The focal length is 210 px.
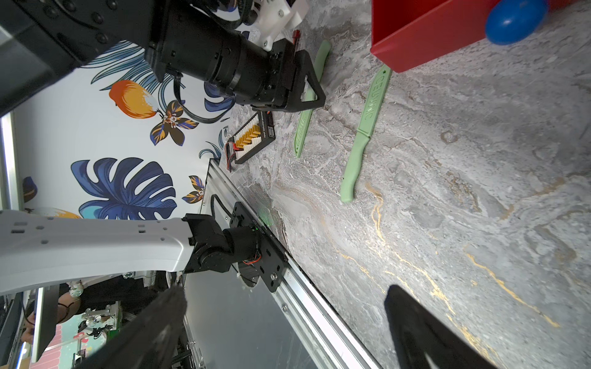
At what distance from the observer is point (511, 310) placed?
169 millimetres

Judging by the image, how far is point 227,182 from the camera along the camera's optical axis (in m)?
0.546

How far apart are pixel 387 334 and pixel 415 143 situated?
208mm

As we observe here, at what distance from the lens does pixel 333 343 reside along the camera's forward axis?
0.955 feet

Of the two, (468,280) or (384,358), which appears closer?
(468,280)

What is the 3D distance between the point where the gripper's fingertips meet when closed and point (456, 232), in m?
0.191

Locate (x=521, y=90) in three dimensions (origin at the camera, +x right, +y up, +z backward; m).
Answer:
(0.193, 0.069, -0.169)

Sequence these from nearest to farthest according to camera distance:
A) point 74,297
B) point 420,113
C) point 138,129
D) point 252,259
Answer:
point 420,113, point 252,259, point 138,129, point 74,297

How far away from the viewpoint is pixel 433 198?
0.692ft

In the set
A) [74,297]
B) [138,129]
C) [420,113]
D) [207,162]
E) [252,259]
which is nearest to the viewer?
[420,113]

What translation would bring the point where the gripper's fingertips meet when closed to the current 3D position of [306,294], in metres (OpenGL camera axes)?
(0.031, -0.120, -0.237)

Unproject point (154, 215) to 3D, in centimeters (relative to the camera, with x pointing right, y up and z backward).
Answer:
(-37.4, -9.3, -58.7)

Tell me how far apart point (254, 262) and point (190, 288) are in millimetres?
445

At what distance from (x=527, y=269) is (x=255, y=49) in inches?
12.51

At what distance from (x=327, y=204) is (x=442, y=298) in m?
0.159

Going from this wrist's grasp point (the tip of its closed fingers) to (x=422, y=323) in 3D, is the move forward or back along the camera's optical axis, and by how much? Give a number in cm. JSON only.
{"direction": "back", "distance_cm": 2.2}

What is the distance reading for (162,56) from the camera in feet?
0.638

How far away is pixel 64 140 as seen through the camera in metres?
0.416

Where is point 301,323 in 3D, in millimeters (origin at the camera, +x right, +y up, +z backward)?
(24, -216, -334)

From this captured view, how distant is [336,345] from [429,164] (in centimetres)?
25.3

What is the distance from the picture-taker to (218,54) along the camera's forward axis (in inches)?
8.49

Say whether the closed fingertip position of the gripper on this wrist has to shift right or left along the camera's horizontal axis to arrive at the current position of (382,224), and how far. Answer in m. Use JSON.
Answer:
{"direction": "right", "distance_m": 0.115}

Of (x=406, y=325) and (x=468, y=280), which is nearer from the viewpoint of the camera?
(x=406, y=325)

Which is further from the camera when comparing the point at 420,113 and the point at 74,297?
the point at 74,297

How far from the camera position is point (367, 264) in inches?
10.26

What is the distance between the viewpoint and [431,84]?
0.710 feet

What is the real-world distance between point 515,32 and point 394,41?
7.7cm
